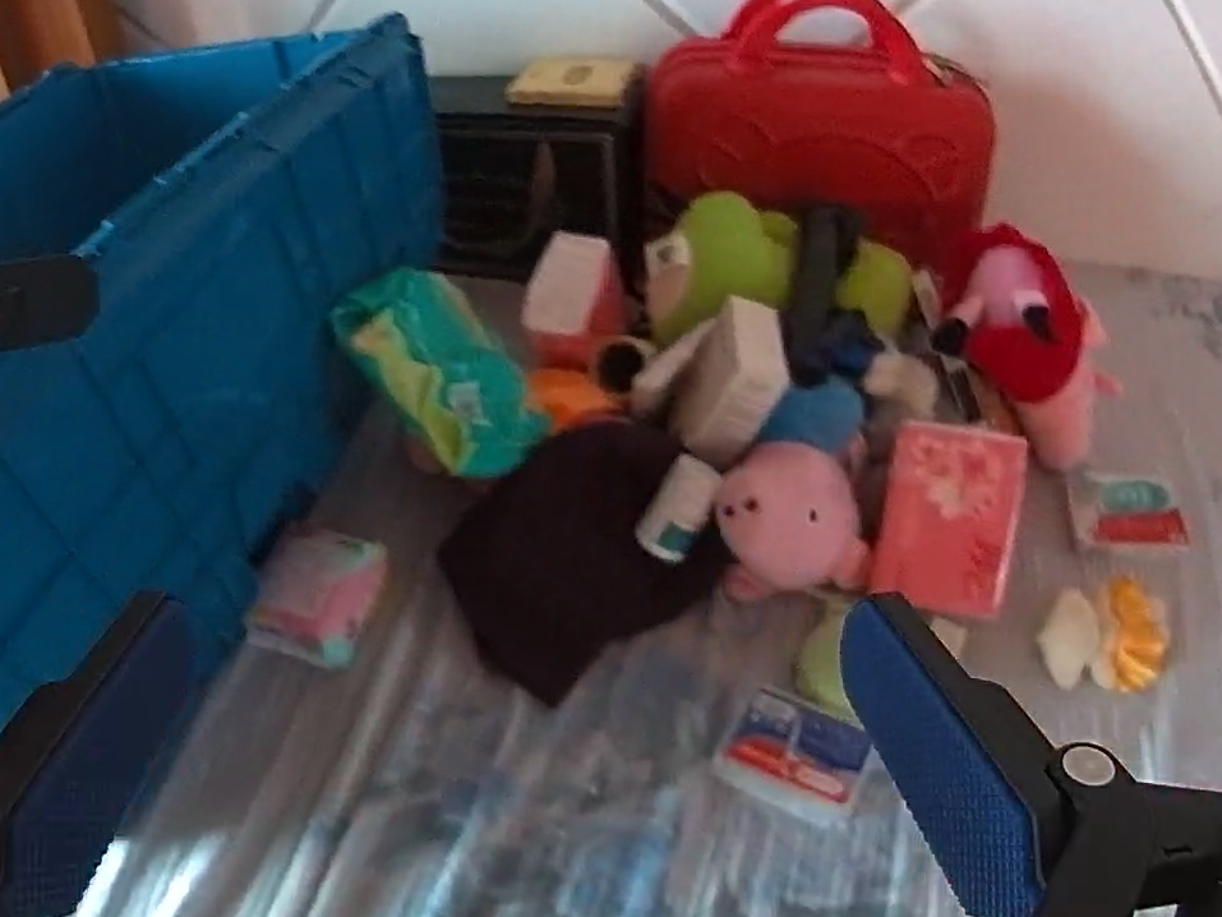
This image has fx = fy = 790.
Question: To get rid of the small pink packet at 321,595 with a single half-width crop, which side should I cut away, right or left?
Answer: Left

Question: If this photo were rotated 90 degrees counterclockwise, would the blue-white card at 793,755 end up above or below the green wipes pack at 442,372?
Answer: Above

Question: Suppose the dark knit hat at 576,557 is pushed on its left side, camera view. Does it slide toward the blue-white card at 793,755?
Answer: Yes

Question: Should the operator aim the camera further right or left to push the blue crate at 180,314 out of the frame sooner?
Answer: Right

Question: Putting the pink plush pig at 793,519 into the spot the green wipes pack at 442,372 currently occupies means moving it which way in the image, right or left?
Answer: Left

